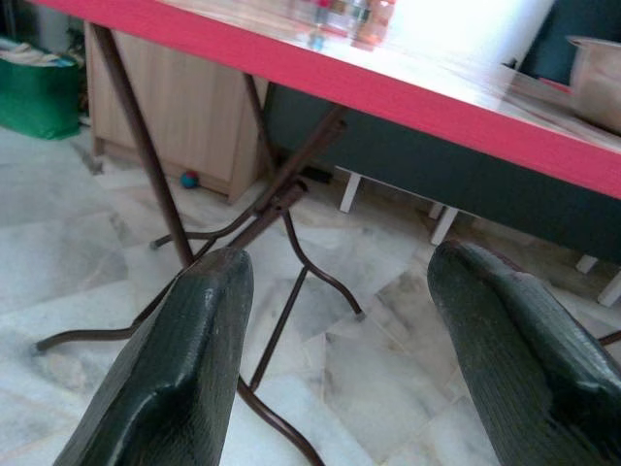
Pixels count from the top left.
Question: When you look at this picture and think about how far things are from the camera, which would you say is nearer, the spot at pixel <339, 302> or the spot at pixel <480, 250>? Answer in a sentence.
Answer: In this photo, of the spot at pixel <339, 302> and the spot at pixel <480, 250>, the one closer to the camera is the spot at pixel <480, 250>.

Question: How much distance lies between the spot at pixel <181, 282> and the spot at pixel <553, 332>, point to point? Report lengths in m. Answer in a sentence.
Answer: Between the spot at pixel <181, 282> and the spot at pixel <553, 332>, the distance is 0.06 metres.

Question: Depth of the spot at pixel <553, 332> from the viewer? Report lengths in m. Answer in a sentence.
Answer: The camera is separated from the spot at pixel <553, 332> by 0.06 metres.

Question: How far is the spot at pixel <453, 324> from me, looking through this camera? Report lengths in m. Answer in a sentence.
Answer: Judging by eye, the spot at pixel <453, 324> is 0.09 metres from the camera.

Question: I'm checking: the spot at pixel <181, 282> further than 0.05 metres from the camera? Reply YES or NO.
Answer: YES.

Question: How much more depth does the spot at pixel <375, 295> have than the spot at pixel <560, 357>? Report lengths in m. Answer in a sentence.
Answer: The additional distance from the camera to the spot at pixel <375, 295>, beyond the spot at pixel <560, 357>, is 1.17 metres.

